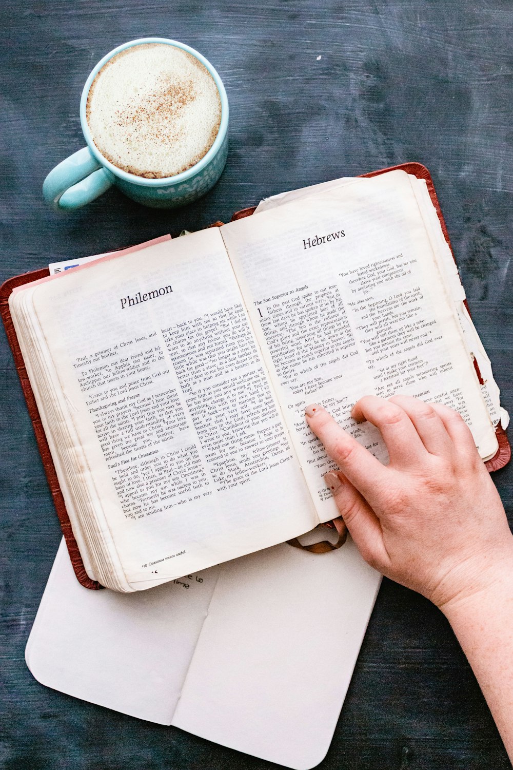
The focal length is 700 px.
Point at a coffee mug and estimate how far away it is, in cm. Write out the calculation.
Pixel: (140, 189)
Edge pixels: (43, 195), (226, 122)
Span in pixels = √((226 − 43)² + (195 − 122)²) = 197 px
True span ≈ 11.7 cm
Depth = focal length × true span / span in pixels = 700 × 11.7 / 197 = 41.6 cm
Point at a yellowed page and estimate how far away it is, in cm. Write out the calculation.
Pixel: (167, 411)
Edge pixels: (121, 260), (213, 562)
Span in pixels = √((213 − 121)² + (562 − 260)²) = 316 px
True span ≈ 20.7 cm
Depth = focal length × true span / span in pixels = 700 × 20.7 / 316 = 45.9 cm
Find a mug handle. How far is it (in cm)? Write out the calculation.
Pixel: (76, 181)
Edge pixels: (44, 199), (102, 166)
Span in pixels = √((102 − 44)² + (199 − 166)²) = 67 px
True span ≈ 4.0 cm
Depth = focal length × true span / span in pixels = 700 × 4.0 / 67 = 41.8 cm
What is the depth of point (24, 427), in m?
0.49
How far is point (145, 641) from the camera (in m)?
0.48
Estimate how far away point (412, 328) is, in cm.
47.0
